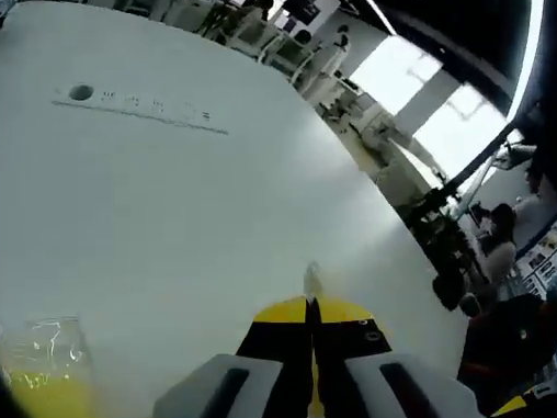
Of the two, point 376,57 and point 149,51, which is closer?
point 149,51

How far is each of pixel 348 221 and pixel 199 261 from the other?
28.2 centimetres

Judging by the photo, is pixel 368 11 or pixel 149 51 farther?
pixel 368 11

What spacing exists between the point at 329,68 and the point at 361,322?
11.635ft

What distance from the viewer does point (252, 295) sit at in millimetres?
206

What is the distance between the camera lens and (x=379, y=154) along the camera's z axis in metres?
4.341

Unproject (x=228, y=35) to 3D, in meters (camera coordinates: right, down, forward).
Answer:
(-0.572, -1.703, 1.820)

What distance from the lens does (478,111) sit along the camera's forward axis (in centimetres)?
295.0

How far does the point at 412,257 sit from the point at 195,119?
1.716 feet

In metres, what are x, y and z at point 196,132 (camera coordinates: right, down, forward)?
(-0.122, -0.108, 0.312)

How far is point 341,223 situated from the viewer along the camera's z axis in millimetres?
379

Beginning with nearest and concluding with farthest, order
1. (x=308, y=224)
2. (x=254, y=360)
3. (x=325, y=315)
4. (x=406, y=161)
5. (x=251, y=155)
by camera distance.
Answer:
1. (x=254, y=360)
2. (x=325, y=315)
3. (x=308, y=224)
4. (x=251, y=155)
5. (x=406, y=161)

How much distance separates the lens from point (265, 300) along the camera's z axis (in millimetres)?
211

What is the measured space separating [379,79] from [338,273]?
18.017 ft

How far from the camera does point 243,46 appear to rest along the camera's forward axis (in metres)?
1.957

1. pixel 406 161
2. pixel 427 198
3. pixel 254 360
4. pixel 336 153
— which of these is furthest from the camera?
pixel 406 161

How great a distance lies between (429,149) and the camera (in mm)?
3771

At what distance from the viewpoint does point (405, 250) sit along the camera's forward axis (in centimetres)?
45.9

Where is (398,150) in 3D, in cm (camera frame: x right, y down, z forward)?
(105.3, -50.6, 180.6)

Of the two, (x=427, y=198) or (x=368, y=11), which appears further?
(x=368, y=11)

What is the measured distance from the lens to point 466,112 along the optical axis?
3137 millimetres

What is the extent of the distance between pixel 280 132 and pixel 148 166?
0.316 meters

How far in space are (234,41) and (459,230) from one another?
2.414m
